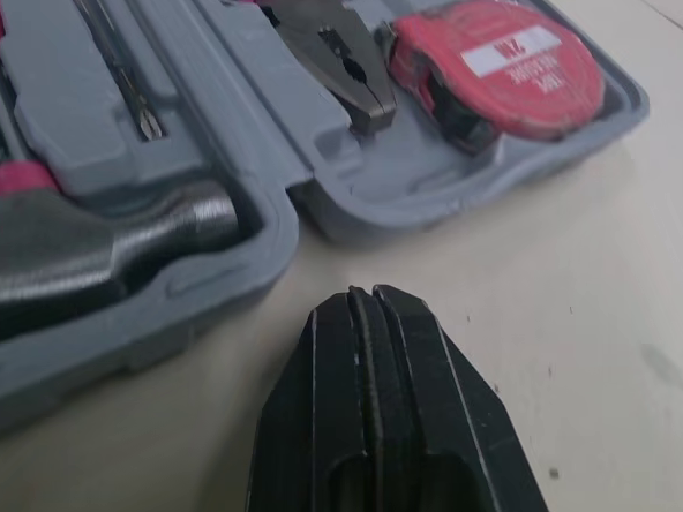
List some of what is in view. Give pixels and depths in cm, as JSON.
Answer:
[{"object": "hammer", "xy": [82, 246], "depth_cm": 8.1}, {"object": "tape measure", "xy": [493, 61], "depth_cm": 13.2}]

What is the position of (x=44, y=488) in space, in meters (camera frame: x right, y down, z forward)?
(-0.052, 0.041, 0.078)

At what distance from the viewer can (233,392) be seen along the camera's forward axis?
0.307 ft

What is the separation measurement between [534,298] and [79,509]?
0.377 ft

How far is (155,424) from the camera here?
87mm

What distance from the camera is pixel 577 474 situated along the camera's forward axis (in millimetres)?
103

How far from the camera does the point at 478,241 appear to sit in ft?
0.43

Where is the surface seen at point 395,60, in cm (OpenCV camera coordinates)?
(1.7, -6.1, 14.1)

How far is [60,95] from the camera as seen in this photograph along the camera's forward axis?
3.92 inches

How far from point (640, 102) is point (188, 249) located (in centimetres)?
14.4

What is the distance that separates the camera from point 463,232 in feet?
0.43

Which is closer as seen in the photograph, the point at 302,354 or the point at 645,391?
the point at 302,354

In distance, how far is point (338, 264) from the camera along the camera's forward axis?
11.4 centimetres

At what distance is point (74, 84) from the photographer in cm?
10.2

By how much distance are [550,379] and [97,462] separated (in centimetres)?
10.3

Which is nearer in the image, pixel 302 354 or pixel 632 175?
pixel 302 354

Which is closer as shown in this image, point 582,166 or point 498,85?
point 498,85

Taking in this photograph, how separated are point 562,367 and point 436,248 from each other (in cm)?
4.4
